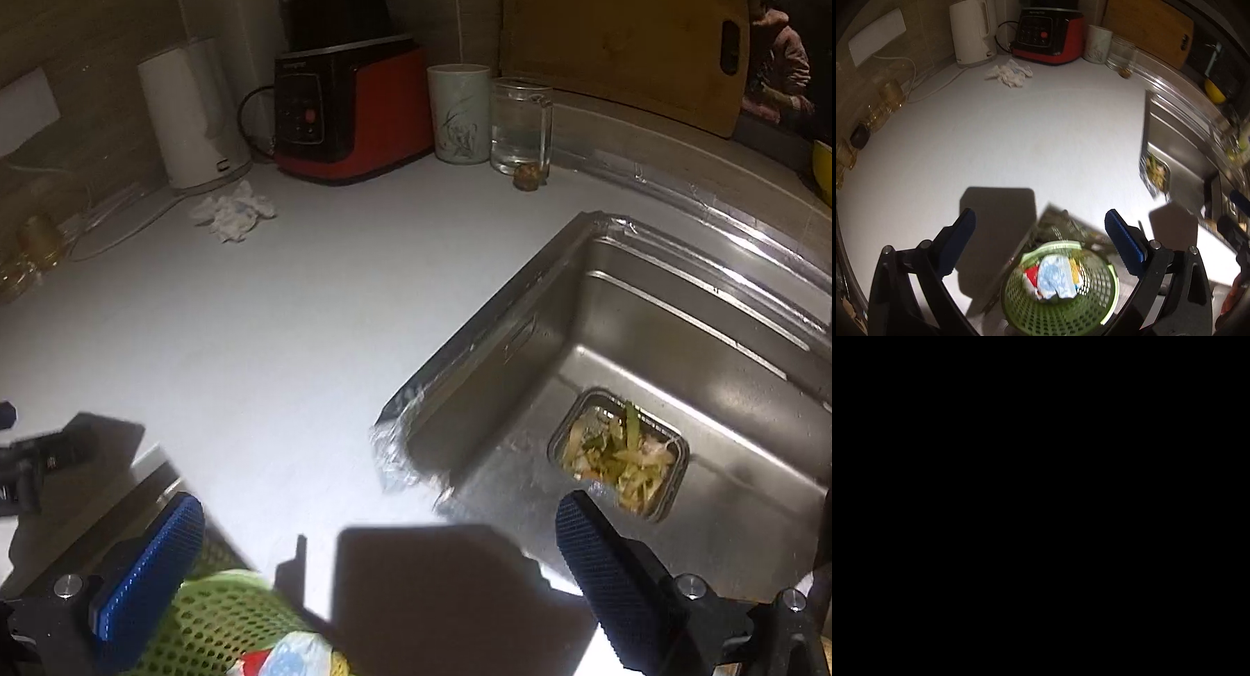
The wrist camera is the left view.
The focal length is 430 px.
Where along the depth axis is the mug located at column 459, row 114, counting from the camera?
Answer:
Around 51.1 centimeters.
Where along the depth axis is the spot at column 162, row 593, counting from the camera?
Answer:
Around 7.1 centimeters.
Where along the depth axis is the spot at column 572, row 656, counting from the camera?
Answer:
Around 15.8 centimeters.
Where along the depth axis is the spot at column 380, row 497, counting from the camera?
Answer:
Around 23.2 centimeters.
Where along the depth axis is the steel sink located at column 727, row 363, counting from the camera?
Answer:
Around 41.4 centimeters.
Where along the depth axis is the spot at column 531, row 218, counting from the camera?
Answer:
Around 44.8 centimeters.
